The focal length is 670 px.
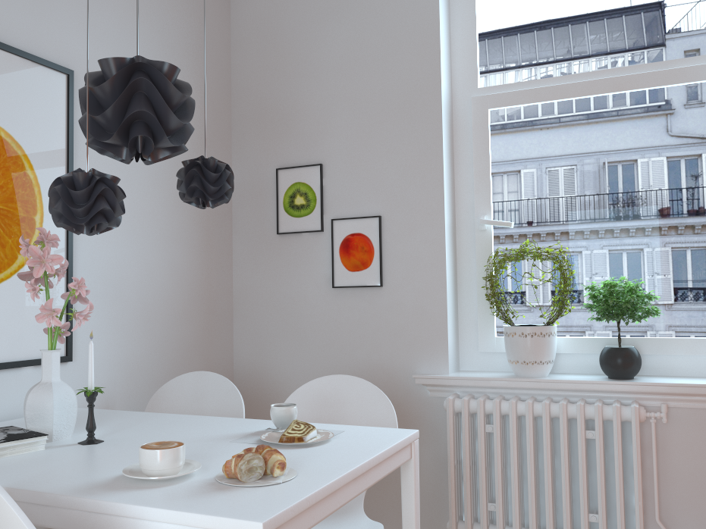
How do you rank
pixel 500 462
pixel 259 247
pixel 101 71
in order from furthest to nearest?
1. pixel 259 247
2. pixel 500 462
3. pixel 101 71

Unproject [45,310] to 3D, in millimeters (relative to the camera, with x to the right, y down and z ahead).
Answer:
(-836, 125, 1815)

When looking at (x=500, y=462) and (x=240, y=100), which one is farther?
(x=240, y=100)

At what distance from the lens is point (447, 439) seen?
114 inches

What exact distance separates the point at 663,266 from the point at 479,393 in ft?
2.98

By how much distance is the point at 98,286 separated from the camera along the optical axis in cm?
252

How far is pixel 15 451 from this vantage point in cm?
162

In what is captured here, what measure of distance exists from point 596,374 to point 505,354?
384 millimetres

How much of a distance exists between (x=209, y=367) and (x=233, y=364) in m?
0.20

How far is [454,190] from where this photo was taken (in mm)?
3108

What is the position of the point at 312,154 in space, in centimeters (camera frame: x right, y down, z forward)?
(-19, -53, 321)

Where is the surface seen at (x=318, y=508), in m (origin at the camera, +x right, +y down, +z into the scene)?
(-0.07, 0.47, 1.30)

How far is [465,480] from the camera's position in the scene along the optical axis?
2715mm

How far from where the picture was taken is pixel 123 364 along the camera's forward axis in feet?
8.63

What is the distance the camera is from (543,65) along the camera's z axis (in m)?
3.00

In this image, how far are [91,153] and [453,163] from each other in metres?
1.57

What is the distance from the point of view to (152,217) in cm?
282

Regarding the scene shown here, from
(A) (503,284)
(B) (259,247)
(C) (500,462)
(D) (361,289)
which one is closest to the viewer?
(C) (500,462)

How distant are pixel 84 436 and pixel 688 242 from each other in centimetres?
232

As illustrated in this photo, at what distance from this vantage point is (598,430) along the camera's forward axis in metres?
2.53

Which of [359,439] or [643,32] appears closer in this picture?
[359,439]

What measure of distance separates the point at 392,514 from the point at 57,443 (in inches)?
66.1

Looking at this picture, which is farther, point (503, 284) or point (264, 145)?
point (264, 145)
